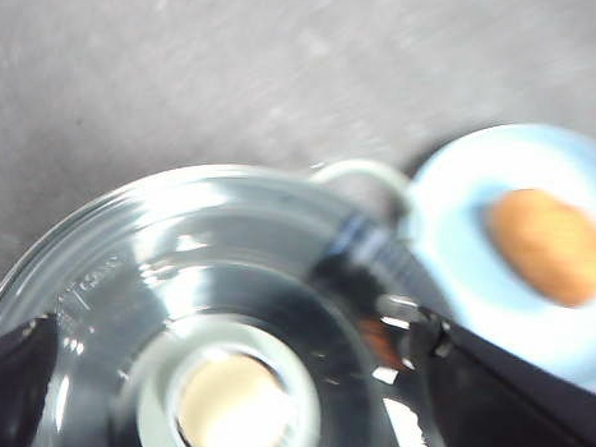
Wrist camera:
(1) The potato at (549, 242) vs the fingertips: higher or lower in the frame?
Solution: higher
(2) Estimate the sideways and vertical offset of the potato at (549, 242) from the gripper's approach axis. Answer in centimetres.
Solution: right by 20.9 cm / down by 8.4 cm
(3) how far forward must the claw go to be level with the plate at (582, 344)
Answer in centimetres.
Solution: about 24.3 cm
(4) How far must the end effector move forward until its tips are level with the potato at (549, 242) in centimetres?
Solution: about 24.4 cm
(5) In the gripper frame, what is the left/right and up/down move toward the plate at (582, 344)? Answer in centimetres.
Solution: right by 24.8 cm / down by 16.4 cm
